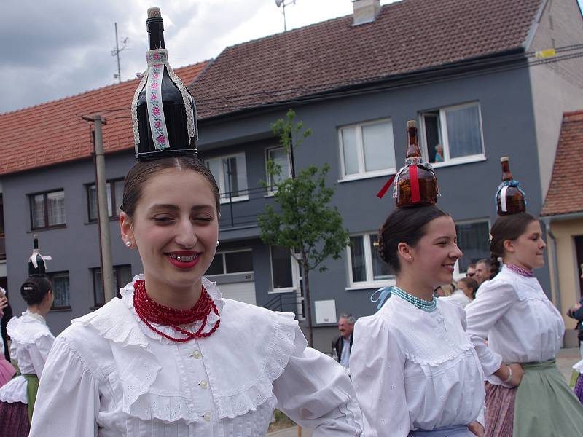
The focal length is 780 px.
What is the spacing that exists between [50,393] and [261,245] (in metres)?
21.0

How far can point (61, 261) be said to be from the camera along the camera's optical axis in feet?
89.7

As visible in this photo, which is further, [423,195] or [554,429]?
[554,429]

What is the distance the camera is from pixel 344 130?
20938mm

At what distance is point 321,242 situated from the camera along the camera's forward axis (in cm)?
2030

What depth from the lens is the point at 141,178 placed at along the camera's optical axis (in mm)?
2502

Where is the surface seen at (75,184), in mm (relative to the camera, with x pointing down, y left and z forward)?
(-1181, 7531, 27172)

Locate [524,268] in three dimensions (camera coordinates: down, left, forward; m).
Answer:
(0.35, -1.64, 5.50)

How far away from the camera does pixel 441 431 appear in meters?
3.75

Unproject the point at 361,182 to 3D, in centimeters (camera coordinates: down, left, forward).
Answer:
(-95, -185, 2055)

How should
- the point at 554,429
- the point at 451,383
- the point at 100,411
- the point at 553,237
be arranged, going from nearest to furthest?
the point at 100,411
the point at 451,383
the point at 554,429
the point at 553,237

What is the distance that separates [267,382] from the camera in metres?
2.59

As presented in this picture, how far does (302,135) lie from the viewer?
21359mm

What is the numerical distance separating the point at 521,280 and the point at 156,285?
11.6ft

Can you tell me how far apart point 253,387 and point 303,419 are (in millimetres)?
316

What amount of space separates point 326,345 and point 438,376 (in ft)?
57.5

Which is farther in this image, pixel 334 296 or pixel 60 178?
pixel 60 178

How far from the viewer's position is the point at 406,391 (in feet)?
12.3

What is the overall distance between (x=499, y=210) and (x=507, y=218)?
265 mm

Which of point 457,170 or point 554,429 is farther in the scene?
point 457,170

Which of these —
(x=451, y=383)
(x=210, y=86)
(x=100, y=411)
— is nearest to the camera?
(x=100, y=411)

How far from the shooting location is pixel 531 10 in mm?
19516

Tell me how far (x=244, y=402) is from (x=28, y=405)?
5.77m
